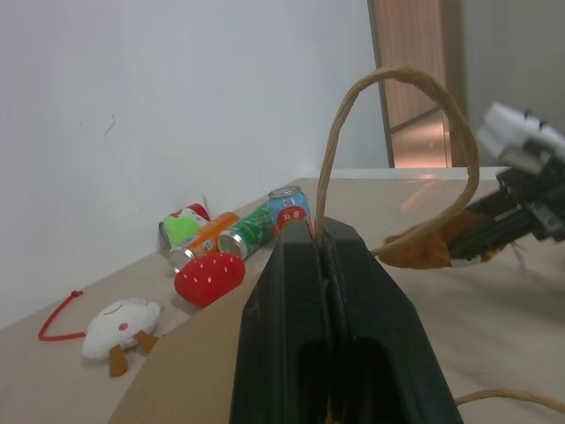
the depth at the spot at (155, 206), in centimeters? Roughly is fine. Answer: Approximately 69cm
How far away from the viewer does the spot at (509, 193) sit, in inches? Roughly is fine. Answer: Approximately 10in
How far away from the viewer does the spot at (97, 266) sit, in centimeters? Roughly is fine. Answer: Approximately 62cm
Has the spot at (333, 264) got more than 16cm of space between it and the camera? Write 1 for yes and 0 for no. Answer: 0
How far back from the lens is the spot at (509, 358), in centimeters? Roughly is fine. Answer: Approximately 28cm
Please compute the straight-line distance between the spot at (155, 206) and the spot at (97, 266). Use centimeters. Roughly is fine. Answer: Approximately 15cm
